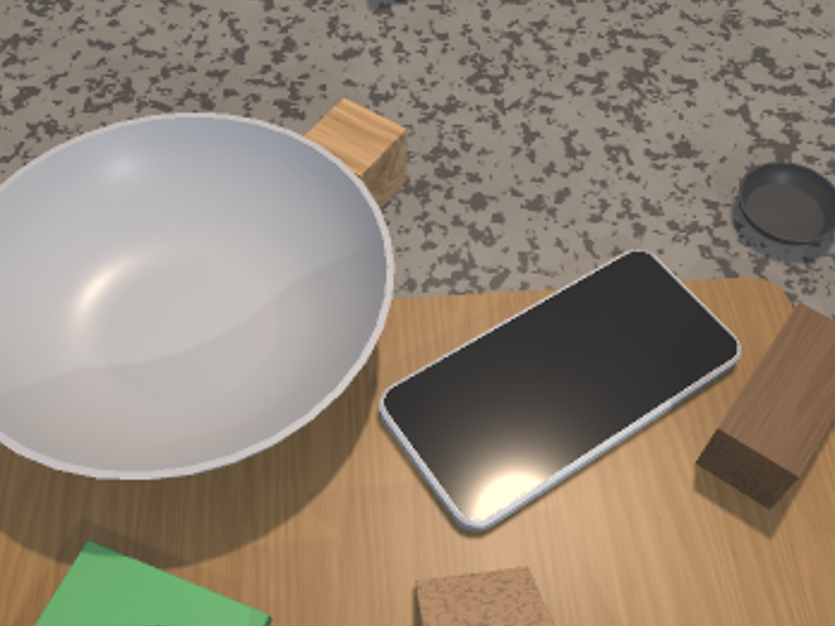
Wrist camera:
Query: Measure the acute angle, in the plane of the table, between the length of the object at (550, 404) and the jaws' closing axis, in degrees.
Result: 35°
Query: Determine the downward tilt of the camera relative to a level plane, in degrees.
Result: 56°
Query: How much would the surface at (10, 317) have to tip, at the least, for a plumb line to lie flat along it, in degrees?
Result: 44°
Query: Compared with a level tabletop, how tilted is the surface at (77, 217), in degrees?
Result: 46°
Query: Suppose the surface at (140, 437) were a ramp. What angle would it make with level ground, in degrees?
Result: 34°
